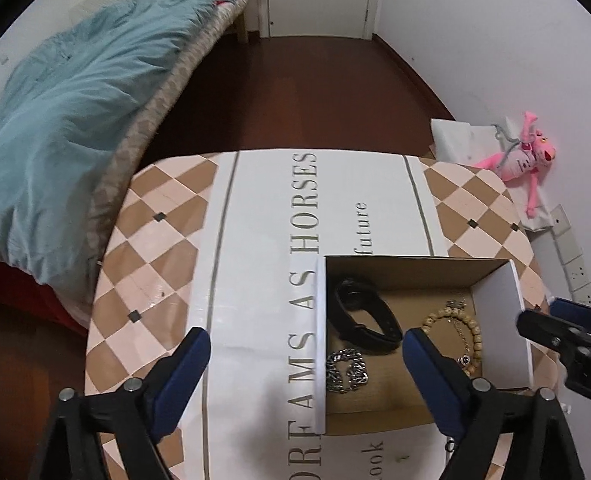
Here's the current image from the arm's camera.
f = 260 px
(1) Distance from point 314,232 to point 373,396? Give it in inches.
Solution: Best guess: 6.6 inches.
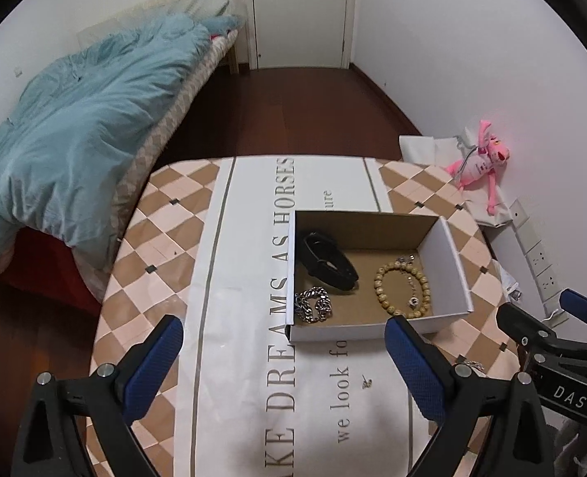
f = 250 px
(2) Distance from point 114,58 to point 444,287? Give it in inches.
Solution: Best guess: 72.1 inches.
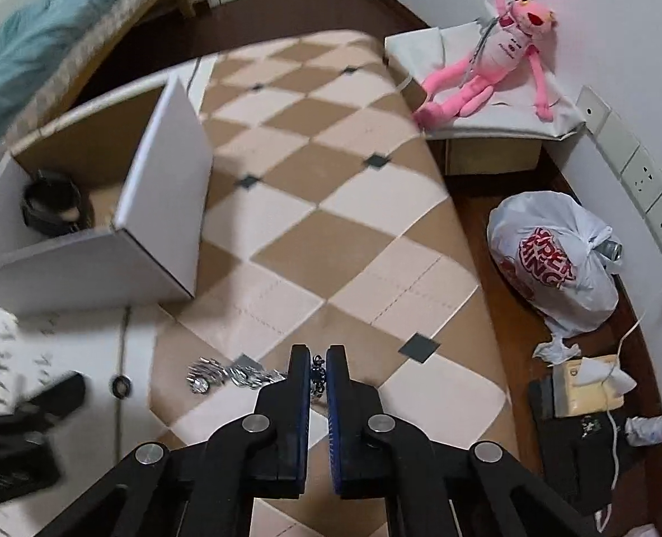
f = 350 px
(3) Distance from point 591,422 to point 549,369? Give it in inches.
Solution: Best guess: 5.4 inches.
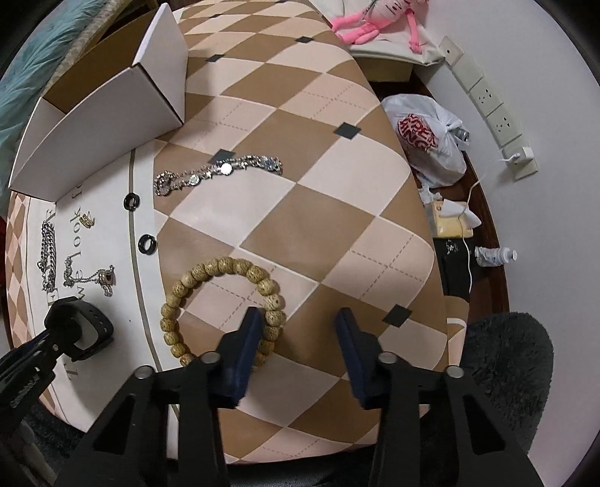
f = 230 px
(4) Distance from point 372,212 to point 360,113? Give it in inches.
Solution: Best guess: 2.9 inches.
